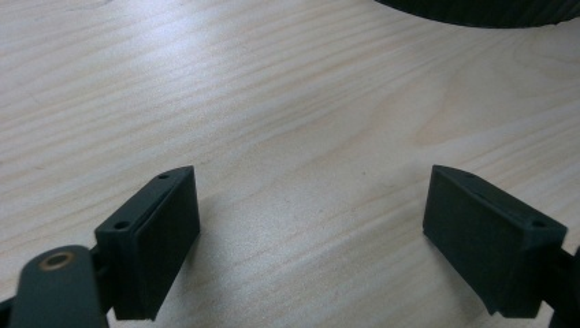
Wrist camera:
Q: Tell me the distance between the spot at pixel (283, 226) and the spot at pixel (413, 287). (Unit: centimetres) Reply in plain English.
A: The distance of the spot at pixel (283, 226) from the spot at pixel (413, 287) is about 4.7 centimetres.
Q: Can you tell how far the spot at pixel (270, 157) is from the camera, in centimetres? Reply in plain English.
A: The spot at pixel (270, 157) sits 11.8 centimetres from the camera.
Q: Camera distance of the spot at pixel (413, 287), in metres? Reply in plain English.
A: Along the camera's viewing axis, the spot at pixel (413, 287) is 0.095 metres out.
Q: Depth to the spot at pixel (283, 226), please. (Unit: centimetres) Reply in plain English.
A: The camera sees the spot at pixel (283, 226) at a depth of 10.4 centimetres.
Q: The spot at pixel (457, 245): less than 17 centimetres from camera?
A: yep
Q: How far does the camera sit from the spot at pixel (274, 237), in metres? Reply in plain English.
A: The spot at pixel (274, 237) has a depth from the camera of 0.102 metres.
